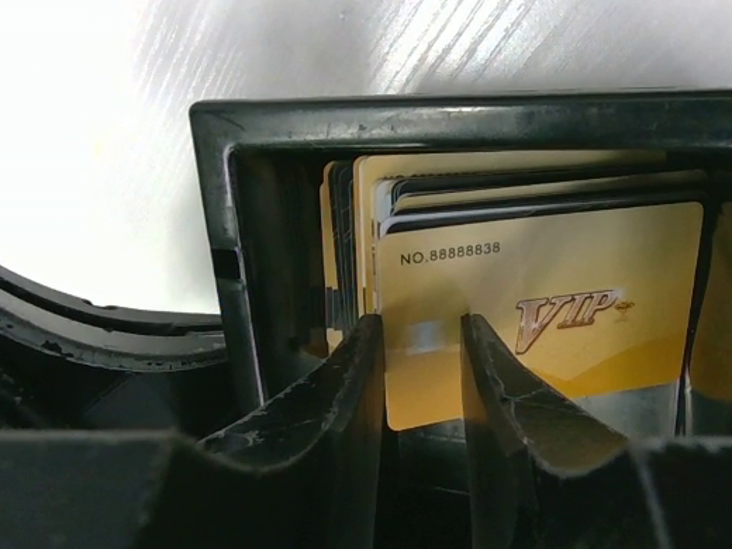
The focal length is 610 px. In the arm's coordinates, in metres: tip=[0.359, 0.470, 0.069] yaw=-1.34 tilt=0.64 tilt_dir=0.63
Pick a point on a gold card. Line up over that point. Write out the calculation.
Gold card: pixel (573, 279)
Going straight down, the gripper lands at: (421, 325)
Offset right in the picture ≈ 0.036 m
Offset up in the picture ≈ 0.013 m
Picture right, in the arm's axes = (cos(yaw), sin(yaw)) = (cos(-1.34), sin(-1.34)) = (0.229, -0.973)
Picture up, in the arm's axes = (-sin(yaw), cos(yaw)) = (0.973, 0.229)
Move = offset right × picture right + offset up × picture up = 0.036 × (0.229, -0.973) + 0.013 × (0.973, 0.229) = (0.021, -0.032) m
Target = tip + move = (0.359, 0.470) + (0.021, -0.032) = (0.380, 0.438) m
Length of the move = √(0.021² + (-0.032)²) = 0.038 m
Already lined up (within 0.02 m)? 0.038 ≥ 0.02, so no
